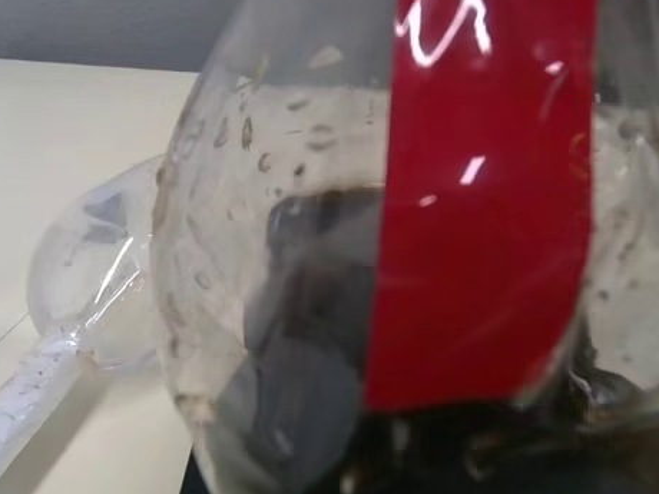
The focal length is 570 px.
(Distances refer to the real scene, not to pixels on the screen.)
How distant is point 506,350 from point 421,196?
0.03m

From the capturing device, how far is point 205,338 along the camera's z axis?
0.11 meters

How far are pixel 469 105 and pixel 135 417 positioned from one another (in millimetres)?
170

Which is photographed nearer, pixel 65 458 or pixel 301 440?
pixel 301 440

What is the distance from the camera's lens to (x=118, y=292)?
0.20 m

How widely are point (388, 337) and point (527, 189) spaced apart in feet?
0.14

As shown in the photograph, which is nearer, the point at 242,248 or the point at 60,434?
the point at 242,248

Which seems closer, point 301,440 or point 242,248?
point 301,440

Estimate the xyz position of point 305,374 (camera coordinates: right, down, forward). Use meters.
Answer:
(-0.003, 0.017, 0.073)

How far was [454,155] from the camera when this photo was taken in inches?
4.05

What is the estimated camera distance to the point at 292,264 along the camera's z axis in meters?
0.10

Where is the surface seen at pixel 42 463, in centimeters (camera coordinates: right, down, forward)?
(-9.9, 7.5, 19.5)

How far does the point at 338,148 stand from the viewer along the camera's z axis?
6.04 inches

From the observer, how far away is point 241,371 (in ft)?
0.27

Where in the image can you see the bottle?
[453,258]

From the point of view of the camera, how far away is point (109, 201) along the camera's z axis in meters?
0.21

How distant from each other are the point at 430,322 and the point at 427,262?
0.01 meters

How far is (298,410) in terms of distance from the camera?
0.07 metres

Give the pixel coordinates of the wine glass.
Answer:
(96, 267)
